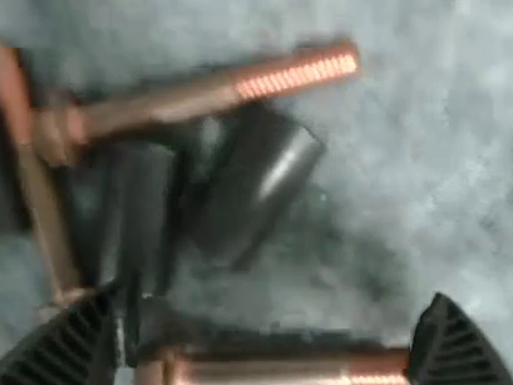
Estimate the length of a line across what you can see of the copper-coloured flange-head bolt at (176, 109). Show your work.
Physical size ≈ 7.5 cm
Edge pixels: (34, 141), (359, 68)
Size in pixels = sqrt((359 - 34)^2 + (141 - 68)^2) = 333 px
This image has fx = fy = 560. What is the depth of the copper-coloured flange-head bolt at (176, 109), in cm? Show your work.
Depth = focal length * physical size / size in pixels = 560 * 7.5 / 333 = 12.6 cm
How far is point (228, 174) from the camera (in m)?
0.121
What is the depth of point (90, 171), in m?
0.139
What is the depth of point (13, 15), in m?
0.142
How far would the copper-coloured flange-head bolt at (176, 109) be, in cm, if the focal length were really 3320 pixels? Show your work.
Depth = focal length * physical size / size in pixels = 3320 * 7.5 / 333 = 74.8 cm
